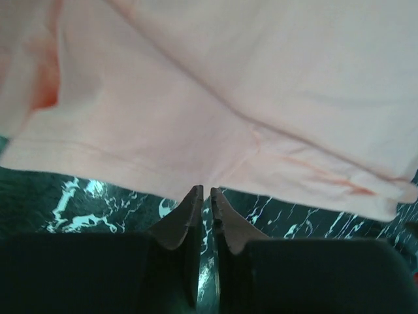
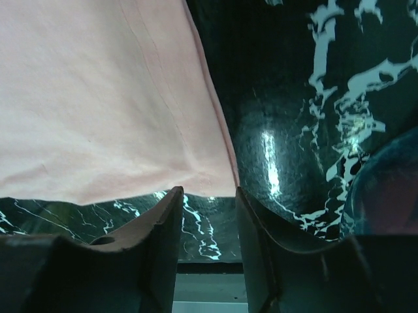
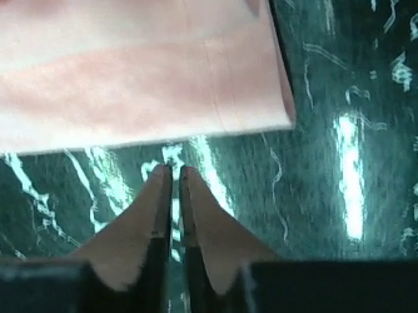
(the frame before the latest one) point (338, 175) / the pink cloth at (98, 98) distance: 0.16 m.
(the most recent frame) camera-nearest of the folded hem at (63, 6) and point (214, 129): The folded hem at (63, 6).
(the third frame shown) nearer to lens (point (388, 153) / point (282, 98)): Point (282, 98).
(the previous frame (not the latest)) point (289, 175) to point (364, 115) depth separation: 0.04 m.
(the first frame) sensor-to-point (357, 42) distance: 0.29 m.
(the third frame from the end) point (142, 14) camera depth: 0.19 m.
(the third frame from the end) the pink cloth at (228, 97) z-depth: 0.25 m.
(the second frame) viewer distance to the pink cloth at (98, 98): 0.14 m.
